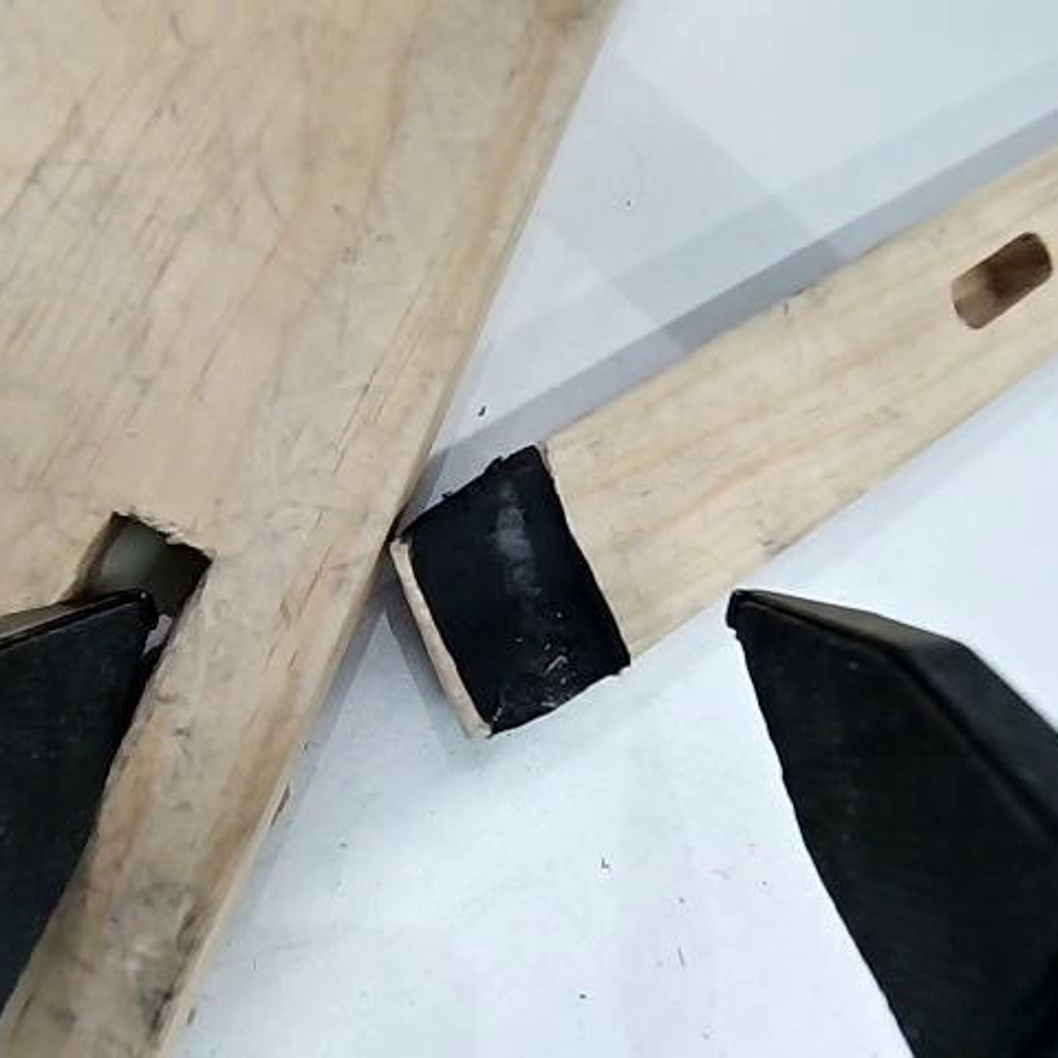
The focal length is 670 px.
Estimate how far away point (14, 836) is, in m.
0.07
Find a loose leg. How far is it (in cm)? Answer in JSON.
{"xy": [510, 585], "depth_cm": 10.0}
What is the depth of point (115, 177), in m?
0.10
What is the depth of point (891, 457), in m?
0.11
